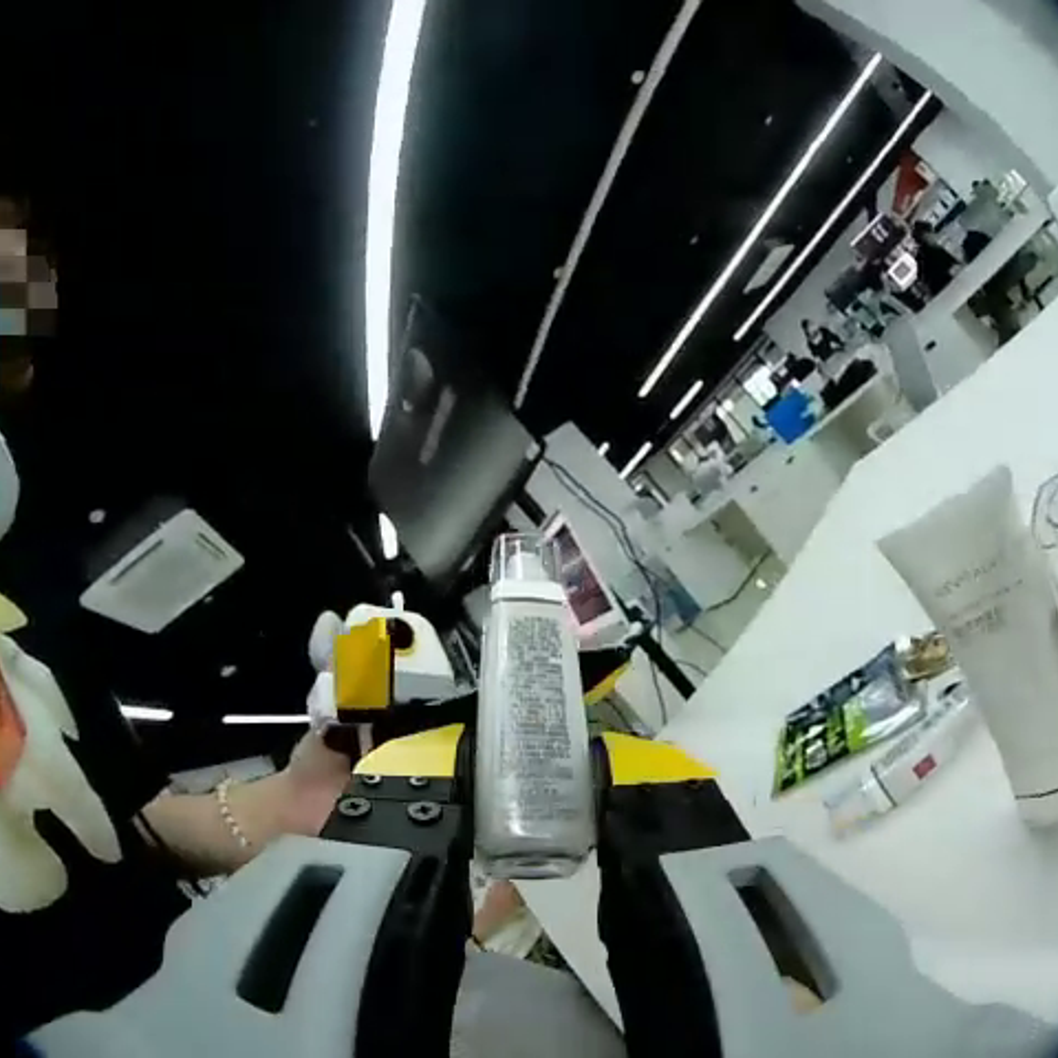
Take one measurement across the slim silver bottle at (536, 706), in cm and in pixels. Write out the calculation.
Actual span ≈ 2.6 cm
Opposite edges: (477, 706), (583, 706)
Span in pixels = 583 - 477 = 106 px
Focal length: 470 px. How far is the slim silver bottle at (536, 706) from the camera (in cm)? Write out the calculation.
Distance = focal length * actual span / span in pixels = 470 * 2.6 / 106 = 11.5 cm
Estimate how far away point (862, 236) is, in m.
3.250
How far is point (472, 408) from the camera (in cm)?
73.0
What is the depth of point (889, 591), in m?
0.426
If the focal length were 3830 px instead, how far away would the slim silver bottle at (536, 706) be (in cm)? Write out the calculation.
Distance = focal length * actual span / span in pixels = 3830 * 2.6 / 106 = 93.9 cm
